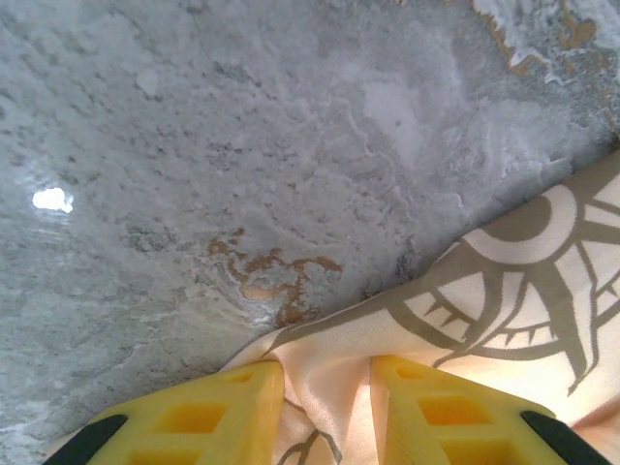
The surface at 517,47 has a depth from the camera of 6.5 cm.
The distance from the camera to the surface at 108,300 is 7.0 cm.
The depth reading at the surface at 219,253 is 7.1 cm.
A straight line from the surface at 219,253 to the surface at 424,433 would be 4.6 cm long.
